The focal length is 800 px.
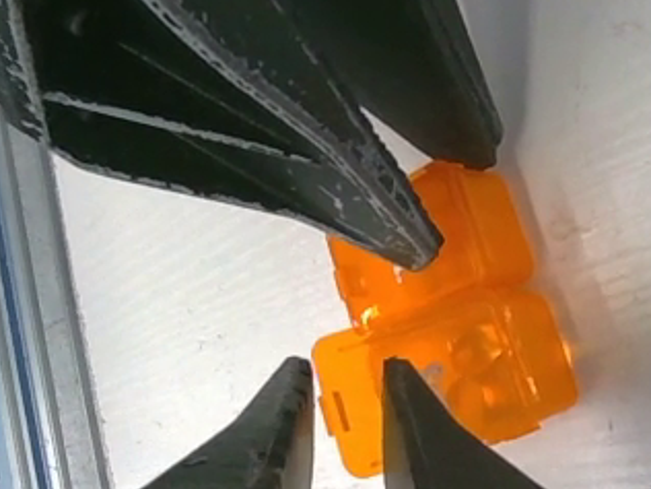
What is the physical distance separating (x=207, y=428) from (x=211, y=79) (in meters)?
0.148

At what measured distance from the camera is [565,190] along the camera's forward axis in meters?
0.171

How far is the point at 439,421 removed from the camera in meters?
0.107

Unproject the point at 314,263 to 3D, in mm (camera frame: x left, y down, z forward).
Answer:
(3, 5, 224)

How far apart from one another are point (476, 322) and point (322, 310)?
67mm

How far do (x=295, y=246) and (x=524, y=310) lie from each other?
0.083m

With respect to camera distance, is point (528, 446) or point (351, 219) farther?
point (528, 446)

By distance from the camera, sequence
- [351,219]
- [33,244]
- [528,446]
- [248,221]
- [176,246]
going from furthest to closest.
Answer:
[33,244]
[176,246]
[248,221]
[528,446]
[351,219]

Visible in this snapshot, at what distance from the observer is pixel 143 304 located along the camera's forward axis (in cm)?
28.2

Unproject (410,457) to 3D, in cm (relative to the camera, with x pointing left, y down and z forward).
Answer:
(-1.0, 2.6, 9.5)

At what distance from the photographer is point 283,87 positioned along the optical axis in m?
0.123

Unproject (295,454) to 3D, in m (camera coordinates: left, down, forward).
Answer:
(0.004, 0.027, 0.102)

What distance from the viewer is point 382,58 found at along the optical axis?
0.532ft

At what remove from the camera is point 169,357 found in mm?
271

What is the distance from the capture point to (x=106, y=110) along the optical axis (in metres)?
0.140

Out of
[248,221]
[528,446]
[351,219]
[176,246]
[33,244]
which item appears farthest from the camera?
[33,244]

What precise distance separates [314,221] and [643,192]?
0.066 meters

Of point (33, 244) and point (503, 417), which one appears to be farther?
point (33, 244)

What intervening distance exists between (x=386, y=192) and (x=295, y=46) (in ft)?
0.111

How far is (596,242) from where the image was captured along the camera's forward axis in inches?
6.53

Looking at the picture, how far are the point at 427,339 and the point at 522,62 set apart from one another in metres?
0.065

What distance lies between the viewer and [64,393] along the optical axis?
0.331 m

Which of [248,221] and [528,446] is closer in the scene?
[528,446]
